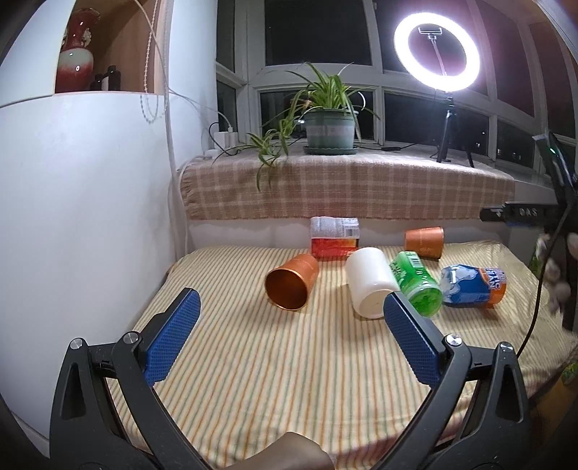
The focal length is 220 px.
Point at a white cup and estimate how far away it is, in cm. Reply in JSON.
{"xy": [368, 271], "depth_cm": 29.6}
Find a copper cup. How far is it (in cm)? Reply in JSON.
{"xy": [289, 283], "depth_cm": 36.2}
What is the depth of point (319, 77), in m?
0.470
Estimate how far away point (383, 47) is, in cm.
83.5
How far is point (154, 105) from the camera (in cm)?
37.2
